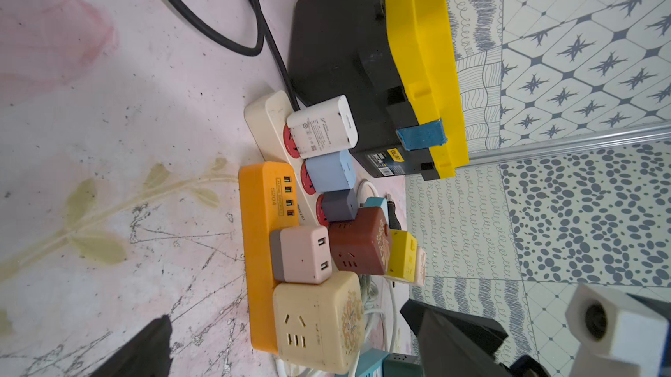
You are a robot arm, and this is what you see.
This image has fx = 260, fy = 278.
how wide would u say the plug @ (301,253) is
Somewhere near 4.9 centimetres.

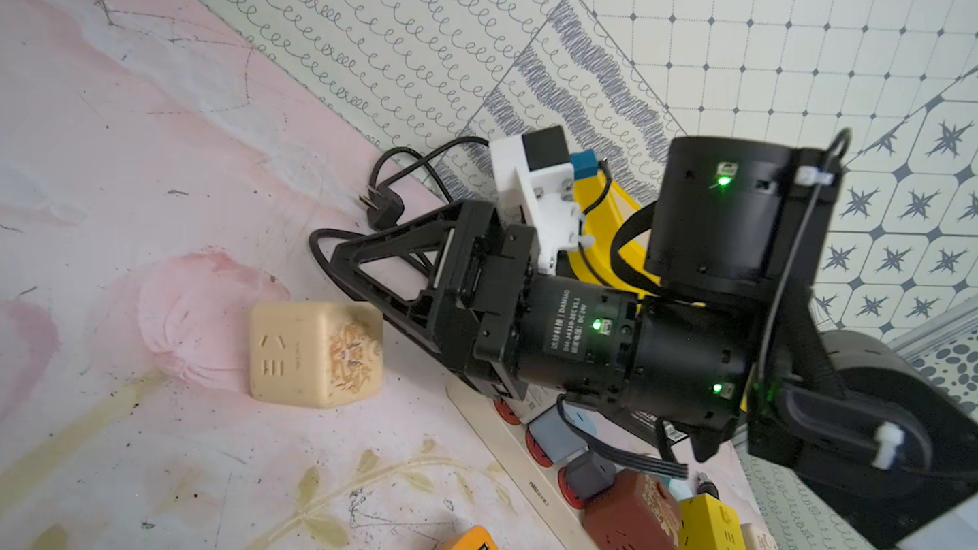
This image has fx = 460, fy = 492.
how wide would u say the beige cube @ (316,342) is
Somewhere near 7.5 centimetres.

